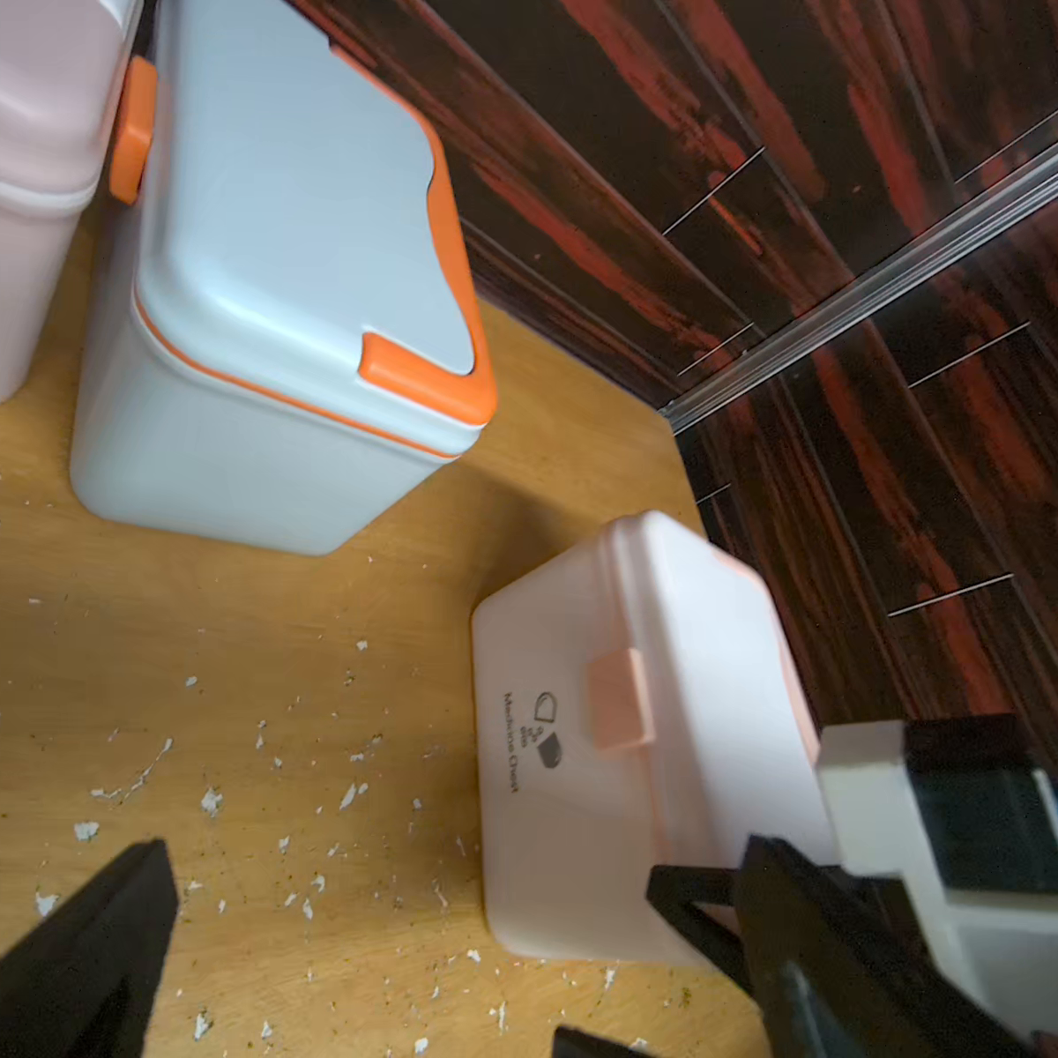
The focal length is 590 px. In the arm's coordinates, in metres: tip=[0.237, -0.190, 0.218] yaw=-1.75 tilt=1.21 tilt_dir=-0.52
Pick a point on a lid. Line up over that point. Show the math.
Lid: at (303, 273)
Going straight down, the gripper lands at: (76, 932)
Offset right in the picture ≈ -0.024 m (measured in the arm's xy plane; from this camera angle, the point appears right of the landing spot)
Offset up in the picture ≈ 0.188 m
Picture right, in the arm's axes = (cos(yaw), sin(yaw)) = (cos(-1.75), sin(-1.75)) = (-0.178, -0.984)
Picture up, in the arm's axes = (-sin(yaw), cos(yaw)) = (0.984, -0.178)
Move = offset right · picture right + offset up · picture up = -0.024 · (-0.178, -0.984) + 0.188 · (0.984, -0.178) = (0.189, -0.010) m
Target = tip + move = (0.237, -0.190) + (0.189, -0.010) = (0.426, -0.200) m
Distance to move = √(0.189² + (-0.010)²) = 0.189 m
Lined up before moving (within 0.02 m)? 0.189 ≥ 0.02, so no
